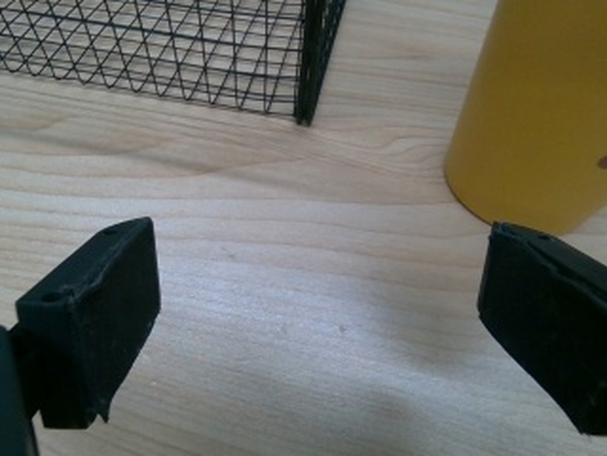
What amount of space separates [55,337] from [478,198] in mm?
146

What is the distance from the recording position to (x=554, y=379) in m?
0.076

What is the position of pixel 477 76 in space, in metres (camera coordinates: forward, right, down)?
(0.141, 0.058, -0.051)

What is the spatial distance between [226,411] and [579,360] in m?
0.090

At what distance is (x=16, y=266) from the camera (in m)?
0.141

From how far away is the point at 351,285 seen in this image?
0.146 metres

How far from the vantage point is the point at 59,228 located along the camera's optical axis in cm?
15.1

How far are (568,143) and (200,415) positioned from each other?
13.2 centimetres

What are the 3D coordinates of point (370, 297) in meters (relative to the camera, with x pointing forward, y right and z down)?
(0.143, 0.023, 0.024)

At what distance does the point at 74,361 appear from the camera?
0.063 m

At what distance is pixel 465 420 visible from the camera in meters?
0.123

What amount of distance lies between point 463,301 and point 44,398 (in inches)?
4.97

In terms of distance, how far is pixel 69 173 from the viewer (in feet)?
0.546

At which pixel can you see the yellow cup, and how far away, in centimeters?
(575, 105), 11.3 centimeters

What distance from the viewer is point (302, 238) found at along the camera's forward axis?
0.510ft

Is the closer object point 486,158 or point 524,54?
point 524,54

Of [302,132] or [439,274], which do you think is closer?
[439,274]

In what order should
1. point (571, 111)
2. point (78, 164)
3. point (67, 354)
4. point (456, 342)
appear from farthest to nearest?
point (78, 164) → point (456, 342) → point (571, 111) → point (67, 354)
